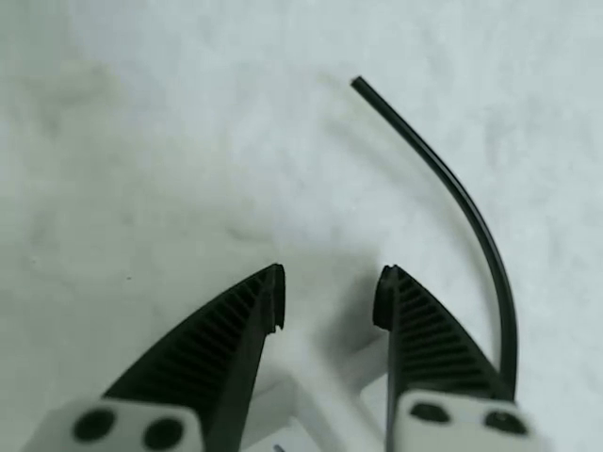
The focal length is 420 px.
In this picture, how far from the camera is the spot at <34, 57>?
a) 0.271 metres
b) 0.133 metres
b
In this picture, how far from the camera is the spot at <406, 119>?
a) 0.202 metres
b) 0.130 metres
b
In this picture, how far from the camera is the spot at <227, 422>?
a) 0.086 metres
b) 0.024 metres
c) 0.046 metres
a
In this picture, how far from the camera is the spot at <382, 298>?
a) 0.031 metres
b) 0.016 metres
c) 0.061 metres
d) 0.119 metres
d
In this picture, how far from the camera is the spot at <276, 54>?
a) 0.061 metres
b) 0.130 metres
b
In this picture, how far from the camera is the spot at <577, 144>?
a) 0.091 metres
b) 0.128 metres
b
